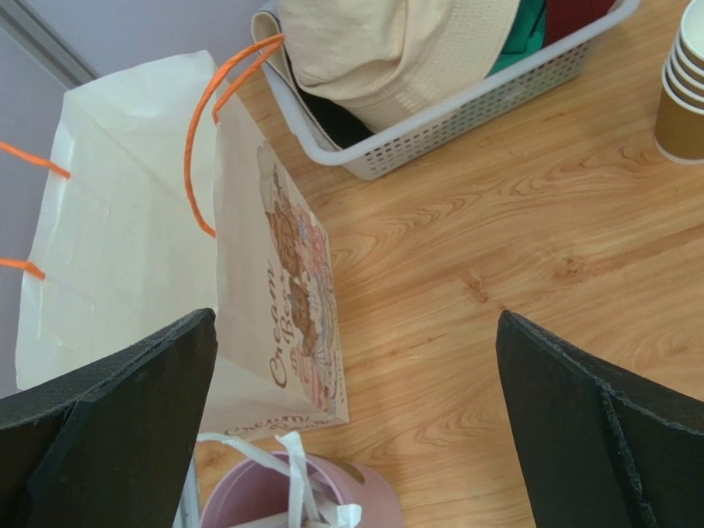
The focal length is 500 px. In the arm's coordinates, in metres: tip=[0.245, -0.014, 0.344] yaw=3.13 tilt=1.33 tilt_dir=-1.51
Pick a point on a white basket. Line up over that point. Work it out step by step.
White basket: at (460, 108)
Spot straight below the gripper: (463, 444)
Gap right in the picture: about 0.028 m
Gap up in the picture: about 0.305 m
Picture right, in the arm's axes = (cos(yaw), sin(yaw)) = (cos(3.13), sin(3.13)) = (-1.000, 0.012)
Picture up, in the arm's axes = (-sin(yaw), cos(yaw)) = (-0.012, -1.000)
Move = gap right * picture right + gap up * picture up = 0.028 * (-1.000, 0.012) + 0.305 * (-0.012, -1.000) = (-0.032, -0.305) m
Goal = tip + move = (0.245, -0.014) + (-0.032, -0.305) = (0.213, -0.319) m
Distance to move = sqrt((-0.032)^2 + (-0.305)^2) = 0.307 m
Lined up before the move (within 0.02 m)? 0.307 >= 0.02, so no
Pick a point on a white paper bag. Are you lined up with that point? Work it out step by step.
White paper bag: at (134, 236)
Spot straight below the gripper: (463, 444)
Gap right in the picture: about -0.224 m
Gap up in the picture: about 0.138 m
Picture right, in the arm's axes = (cos(yaw), sin(yaw)) = (cos(3.13), sin(3.13)) = (-1.000, 0.012)
Picture up, in the arm's axes = (-sin(yaw), cos(yaw)) = (-0.012, -1.000)
Move = gap right * picture right + gap up * picture up = -0.224 * (-1.000, 0.012) + 0.138 * (-0.012, -1.000) = (0.222, -0.141) m
Goal = tip + move = (0.245, -0.014) + (0.222, -0.141) = (0.467, -0.155) m
Distance to move = sqrt(0.222^2 + (-0.141)^2) = 0.263 m
Lined up (within 0.02 m)? 0.263 >= 0.02, so no
